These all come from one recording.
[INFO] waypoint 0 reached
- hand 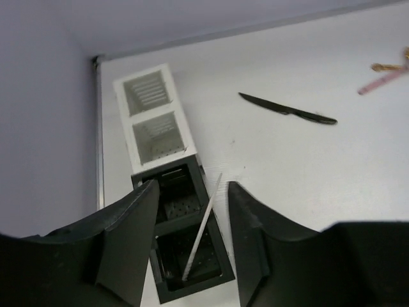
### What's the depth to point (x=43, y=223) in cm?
38.2 cm

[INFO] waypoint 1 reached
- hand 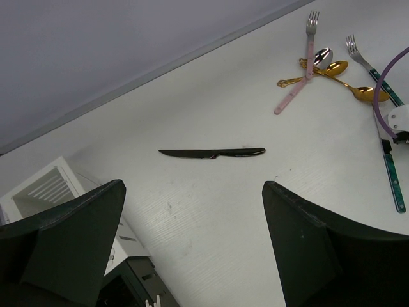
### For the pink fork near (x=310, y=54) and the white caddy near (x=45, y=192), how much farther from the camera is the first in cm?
18.5 cm

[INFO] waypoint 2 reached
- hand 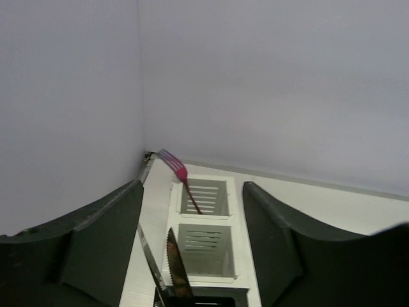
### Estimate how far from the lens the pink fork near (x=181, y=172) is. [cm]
40.7 cm

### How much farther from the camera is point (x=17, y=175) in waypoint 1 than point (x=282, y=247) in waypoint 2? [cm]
43.1 cm

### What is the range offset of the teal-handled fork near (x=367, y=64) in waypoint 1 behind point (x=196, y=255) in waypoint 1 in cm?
13.2 cm

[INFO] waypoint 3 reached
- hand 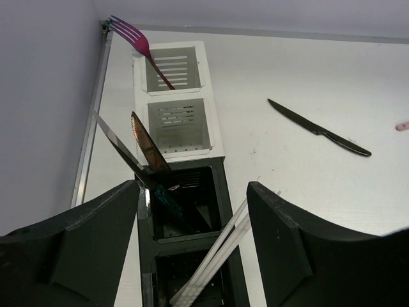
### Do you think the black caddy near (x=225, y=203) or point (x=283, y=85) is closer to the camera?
the black caddy near (x=225, y=203)

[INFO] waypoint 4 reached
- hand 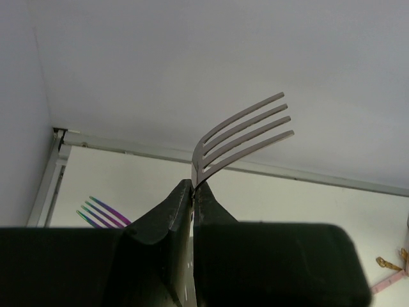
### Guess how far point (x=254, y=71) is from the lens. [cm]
34.5 cm

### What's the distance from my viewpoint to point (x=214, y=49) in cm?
31.5 cm

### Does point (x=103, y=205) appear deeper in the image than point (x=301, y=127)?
no

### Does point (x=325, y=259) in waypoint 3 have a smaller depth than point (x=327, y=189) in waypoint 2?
yes

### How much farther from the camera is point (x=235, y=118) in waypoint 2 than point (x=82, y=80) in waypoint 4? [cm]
23.3 cm

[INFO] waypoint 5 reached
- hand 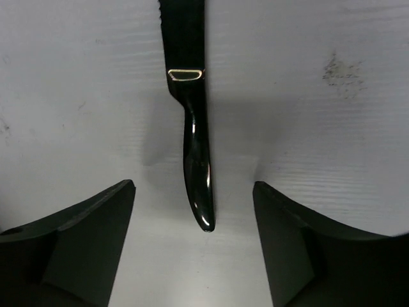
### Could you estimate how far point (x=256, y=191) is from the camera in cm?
14.0 cm

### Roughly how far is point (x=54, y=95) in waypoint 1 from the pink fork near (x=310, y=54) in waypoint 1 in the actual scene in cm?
57.9 cm

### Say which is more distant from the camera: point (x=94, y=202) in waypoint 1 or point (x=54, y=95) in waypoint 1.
point (x=54, y=95) in waypoint 1

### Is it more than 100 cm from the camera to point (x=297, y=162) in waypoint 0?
no

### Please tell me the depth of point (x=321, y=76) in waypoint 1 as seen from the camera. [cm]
57.0 cm

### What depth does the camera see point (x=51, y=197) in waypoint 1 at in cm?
40.9 cm

